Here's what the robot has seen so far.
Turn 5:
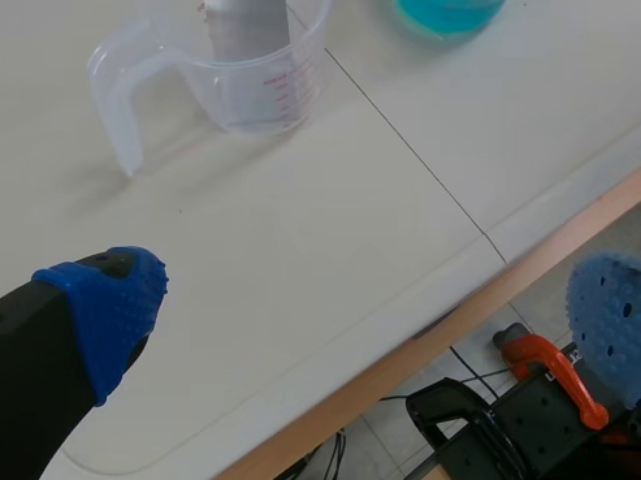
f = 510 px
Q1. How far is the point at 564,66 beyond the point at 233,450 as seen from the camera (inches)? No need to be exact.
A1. 3

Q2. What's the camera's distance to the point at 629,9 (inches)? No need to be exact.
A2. 14

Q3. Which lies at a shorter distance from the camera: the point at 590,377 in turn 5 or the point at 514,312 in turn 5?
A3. point at 590,377 in turn 5

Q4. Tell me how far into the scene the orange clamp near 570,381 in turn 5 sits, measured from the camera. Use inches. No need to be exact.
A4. 18

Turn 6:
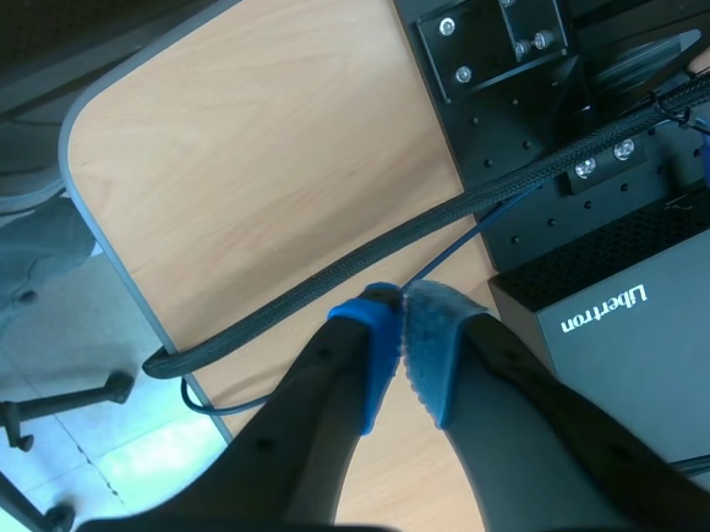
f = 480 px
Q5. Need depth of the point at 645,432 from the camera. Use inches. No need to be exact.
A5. 13

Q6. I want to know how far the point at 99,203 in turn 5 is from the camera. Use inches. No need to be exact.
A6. 12

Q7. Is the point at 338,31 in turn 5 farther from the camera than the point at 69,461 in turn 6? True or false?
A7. false

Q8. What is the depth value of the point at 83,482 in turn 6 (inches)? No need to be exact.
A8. 46

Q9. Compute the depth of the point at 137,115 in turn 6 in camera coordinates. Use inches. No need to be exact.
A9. 12

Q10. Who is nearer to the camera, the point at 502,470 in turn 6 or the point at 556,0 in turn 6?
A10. point at 502,470 in turn 6

